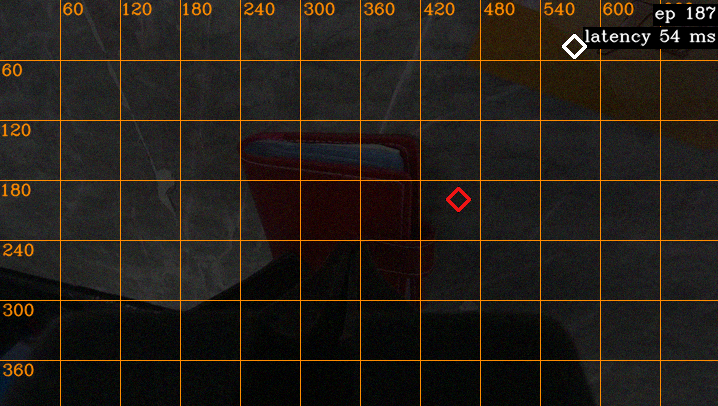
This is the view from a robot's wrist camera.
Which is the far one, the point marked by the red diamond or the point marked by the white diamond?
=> point marked by the red diamond
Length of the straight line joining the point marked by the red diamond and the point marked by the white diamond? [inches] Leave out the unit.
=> 2.7
